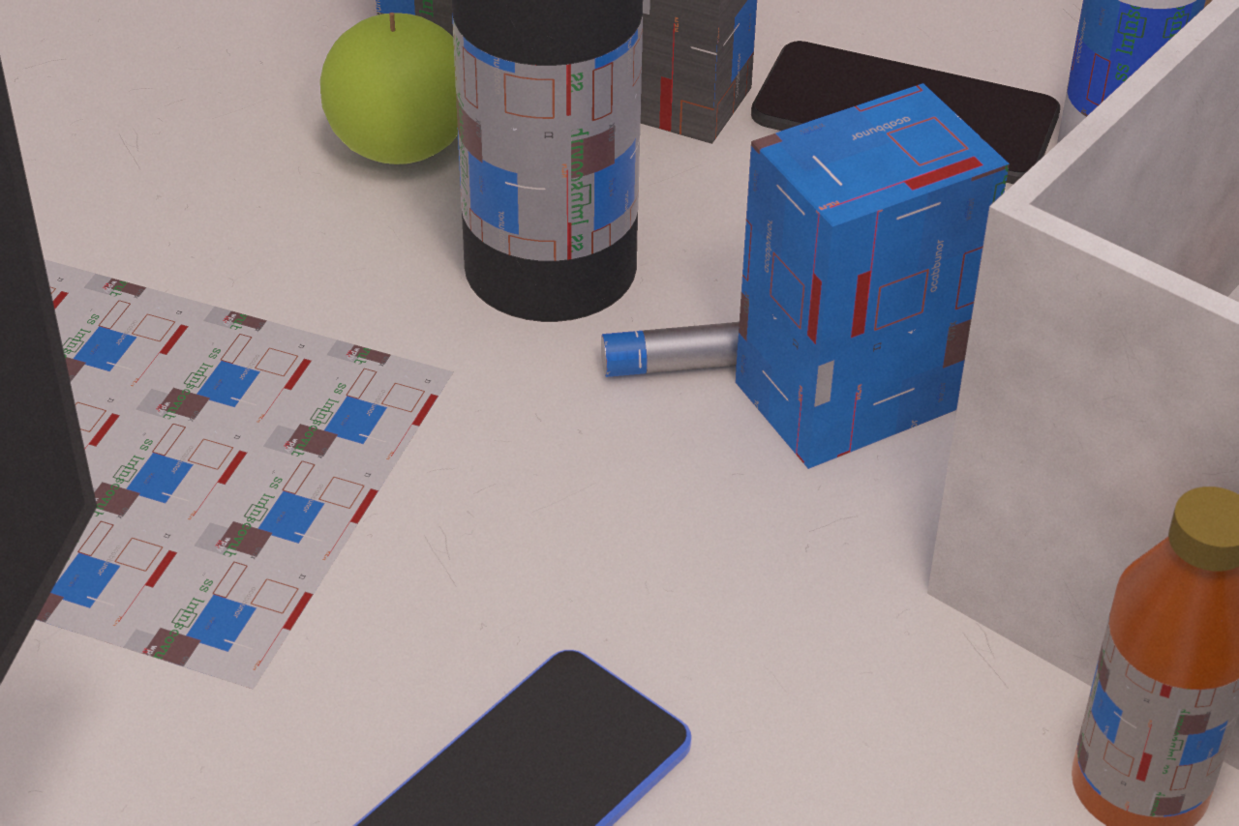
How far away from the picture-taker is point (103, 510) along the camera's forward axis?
3.414 feet

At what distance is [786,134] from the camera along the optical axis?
3.297 ft

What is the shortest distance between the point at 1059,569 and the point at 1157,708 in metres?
0.096

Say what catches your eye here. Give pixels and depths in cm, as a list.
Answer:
- battery (670, 349): 109.6 cm
- bottle (1166, 674): 85.1 cm

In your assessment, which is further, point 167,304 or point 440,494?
point 167,304

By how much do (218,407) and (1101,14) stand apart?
481 mm

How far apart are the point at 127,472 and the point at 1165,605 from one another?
48.2 centimetres

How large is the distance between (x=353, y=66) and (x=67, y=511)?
40.4 cm

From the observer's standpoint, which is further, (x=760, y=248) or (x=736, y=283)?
(x=736, y=283)

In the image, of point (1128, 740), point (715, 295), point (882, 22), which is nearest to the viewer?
point (1128, 740)

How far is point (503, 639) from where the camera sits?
3.246ft

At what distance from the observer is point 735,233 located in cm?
118.6

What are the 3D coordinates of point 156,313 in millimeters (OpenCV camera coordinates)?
(-230, -49, 1136)

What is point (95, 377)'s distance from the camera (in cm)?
110.3

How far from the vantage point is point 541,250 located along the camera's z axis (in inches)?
43.44

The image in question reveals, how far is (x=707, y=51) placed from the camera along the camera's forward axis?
1.199 meters

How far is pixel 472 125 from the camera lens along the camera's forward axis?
1072 millimetres

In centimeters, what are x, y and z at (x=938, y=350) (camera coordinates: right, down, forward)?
(14.7, -2.9, 105.5)
